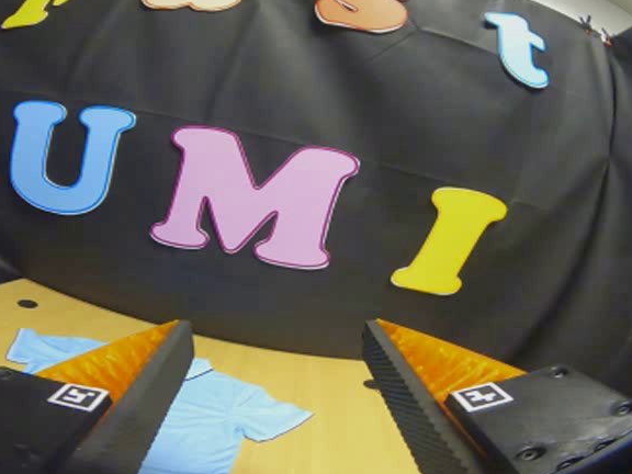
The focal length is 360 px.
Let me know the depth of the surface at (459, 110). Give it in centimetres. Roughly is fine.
Roughly 66 centimetres from the viewpoint.
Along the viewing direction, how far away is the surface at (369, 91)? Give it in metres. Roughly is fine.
0.64 metres from the camera.
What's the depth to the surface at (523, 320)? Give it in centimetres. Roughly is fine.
82 centimetres, roughly.
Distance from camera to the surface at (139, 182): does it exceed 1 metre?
no
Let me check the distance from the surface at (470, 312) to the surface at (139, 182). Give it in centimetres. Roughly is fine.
My estimate is 83 centimetres.
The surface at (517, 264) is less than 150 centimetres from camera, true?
yes
